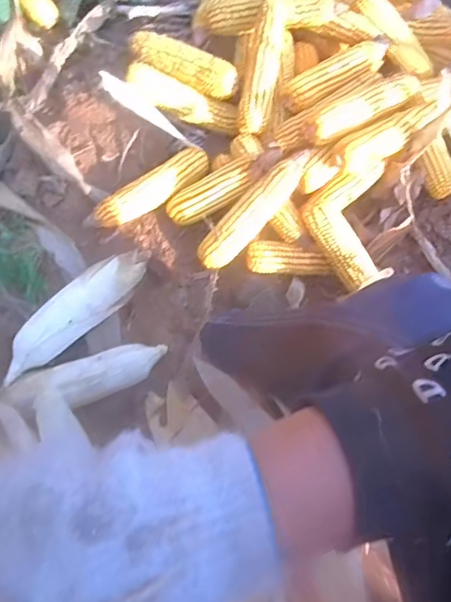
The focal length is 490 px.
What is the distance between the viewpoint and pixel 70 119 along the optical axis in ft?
2.647

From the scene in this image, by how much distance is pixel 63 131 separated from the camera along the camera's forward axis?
0.807m

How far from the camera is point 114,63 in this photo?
2.856ft

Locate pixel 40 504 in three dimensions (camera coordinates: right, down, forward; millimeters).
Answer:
(-71, 78, 188)

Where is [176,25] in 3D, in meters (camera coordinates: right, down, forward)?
(-0.089, -0.495, 0.869)

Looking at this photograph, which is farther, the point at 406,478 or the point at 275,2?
the point at 275,2

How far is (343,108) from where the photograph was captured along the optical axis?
2.361 ft

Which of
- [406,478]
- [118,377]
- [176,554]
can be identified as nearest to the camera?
[176,554]

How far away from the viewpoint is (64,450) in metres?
0.212

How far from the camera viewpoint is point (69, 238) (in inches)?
30.13

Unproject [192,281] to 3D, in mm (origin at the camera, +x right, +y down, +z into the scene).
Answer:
(-55, -32, 806)

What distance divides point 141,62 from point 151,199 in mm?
250

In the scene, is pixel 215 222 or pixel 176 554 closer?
pixel 176 554

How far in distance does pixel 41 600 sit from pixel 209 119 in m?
0.772

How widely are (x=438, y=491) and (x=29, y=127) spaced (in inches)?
30.07

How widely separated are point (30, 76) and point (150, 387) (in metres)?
0.579

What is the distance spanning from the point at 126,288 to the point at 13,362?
0.615 ft

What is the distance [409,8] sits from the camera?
0.883 meters

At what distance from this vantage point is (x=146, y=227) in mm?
798

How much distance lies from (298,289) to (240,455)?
61.7 centimetres

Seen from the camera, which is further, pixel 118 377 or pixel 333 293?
pixel 333 293

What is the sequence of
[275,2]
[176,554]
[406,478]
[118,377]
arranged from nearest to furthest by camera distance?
[176,554], [406,478], [118,377], [275,2]

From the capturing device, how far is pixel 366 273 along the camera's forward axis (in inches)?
29.41
